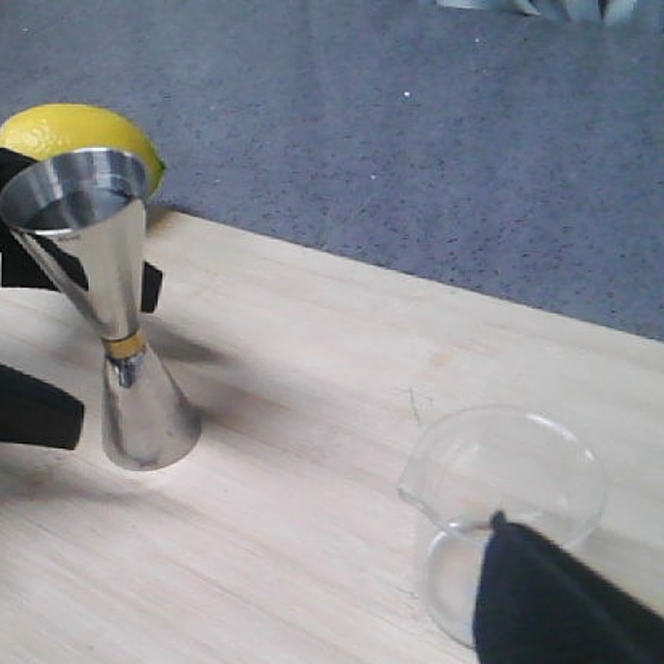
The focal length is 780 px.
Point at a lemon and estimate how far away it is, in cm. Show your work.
Position in the image: (40, 132)
Edge pixels: (7, 119), (159, 159)
Span in the image = √((159 − 7)² + (159 − 119)²) = 157 px
Actual span ≈ 7.8 cm
Distance from the camera = focal length × actual span / span in the image = 780 × 7.8 / 157 = 38.8 cm
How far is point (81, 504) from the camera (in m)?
0.300
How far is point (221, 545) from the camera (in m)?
0.278
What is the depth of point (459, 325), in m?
0.339
